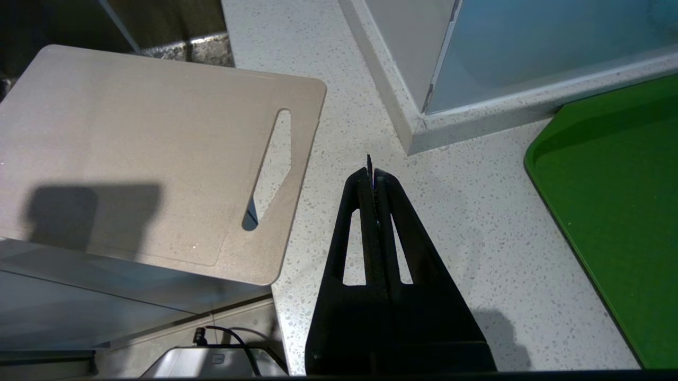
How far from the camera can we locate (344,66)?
1.513 ft

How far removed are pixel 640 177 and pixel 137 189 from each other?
0.571 m

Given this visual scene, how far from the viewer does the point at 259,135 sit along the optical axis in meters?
0.415

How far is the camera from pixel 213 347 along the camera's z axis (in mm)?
929

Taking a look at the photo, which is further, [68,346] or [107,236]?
[68,346]

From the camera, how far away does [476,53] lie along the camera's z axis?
0.296m

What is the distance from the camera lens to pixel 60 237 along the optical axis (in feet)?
1.185

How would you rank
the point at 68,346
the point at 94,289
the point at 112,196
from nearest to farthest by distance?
1. the point at 112,196
2. the point at 94,289
3. the point at 68,346

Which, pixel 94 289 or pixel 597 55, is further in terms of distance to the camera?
pixel 94 289

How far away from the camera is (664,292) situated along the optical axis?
32.1 centimetres

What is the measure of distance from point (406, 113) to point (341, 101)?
0.329ft

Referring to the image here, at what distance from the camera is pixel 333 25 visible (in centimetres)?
49.4

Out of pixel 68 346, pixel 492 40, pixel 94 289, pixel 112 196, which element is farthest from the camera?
pixel 68 346

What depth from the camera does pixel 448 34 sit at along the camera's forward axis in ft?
0.878

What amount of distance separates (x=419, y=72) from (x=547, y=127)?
0.565ft

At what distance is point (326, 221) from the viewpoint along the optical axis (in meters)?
0.366

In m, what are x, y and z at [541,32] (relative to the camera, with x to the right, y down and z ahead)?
(0.177, -0.139, 0.295)

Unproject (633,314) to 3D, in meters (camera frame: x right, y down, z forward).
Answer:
(0.273, 0.114, 0.312)

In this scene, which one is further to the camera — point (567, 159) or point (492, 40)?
point (567, 159)

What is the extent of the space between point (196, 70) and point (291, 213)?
0.809ft

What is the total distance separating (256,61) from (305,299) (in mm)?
328

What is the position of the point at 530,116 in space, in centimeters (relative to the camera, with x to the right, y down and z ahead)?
(22.6, -8.9, 40.0)

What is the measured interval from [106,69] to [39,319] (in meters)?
0.632
